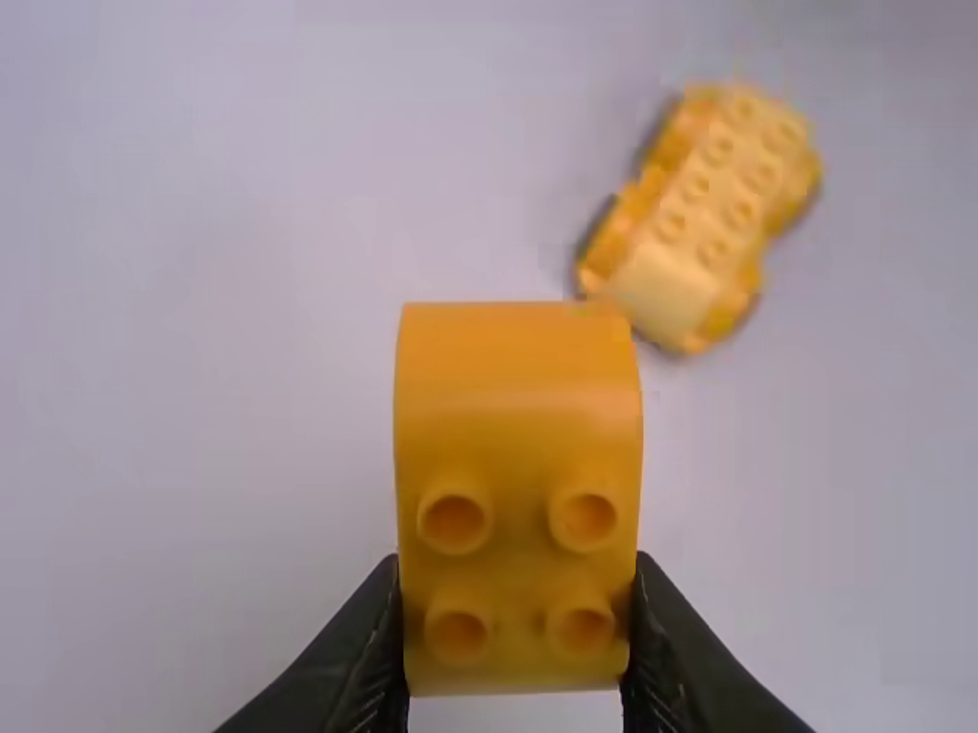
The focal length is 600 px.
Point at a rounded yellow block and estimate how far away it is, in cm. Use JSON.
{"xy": [517, 397], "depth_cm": 7.5}
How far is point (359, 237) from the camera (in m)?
0.221
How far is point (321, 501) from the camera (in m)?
0.204
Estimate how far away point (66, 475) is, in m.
0.200
